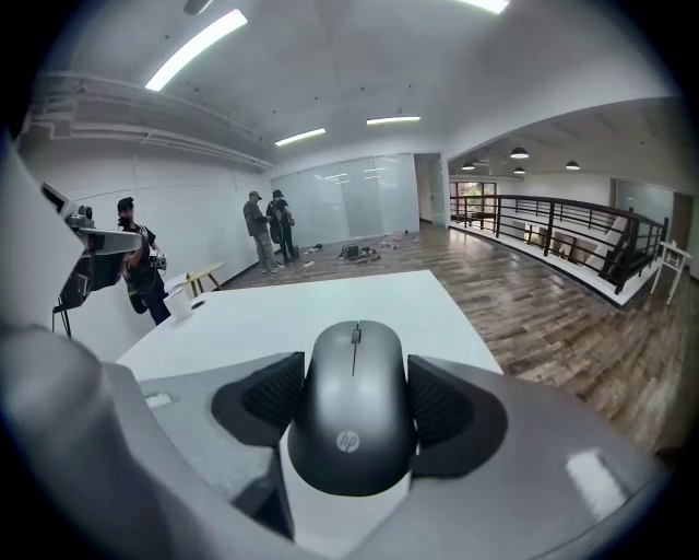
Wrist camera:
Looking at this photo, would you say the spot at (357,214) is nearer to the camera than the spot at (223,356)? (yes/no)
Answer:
No.
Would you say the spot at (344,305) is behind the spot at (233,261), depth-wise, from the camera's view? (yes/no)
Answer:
No.
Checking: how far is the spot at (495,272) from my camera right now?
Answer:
1.72 m.
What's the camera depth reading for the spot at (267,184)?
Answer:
4.23 m.
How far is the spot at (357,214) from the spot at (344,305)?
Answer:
4.66 m.
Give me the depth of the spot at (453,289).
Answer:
1.60 m.
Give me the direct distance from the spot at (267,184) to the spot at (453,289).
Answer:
5.40 m.
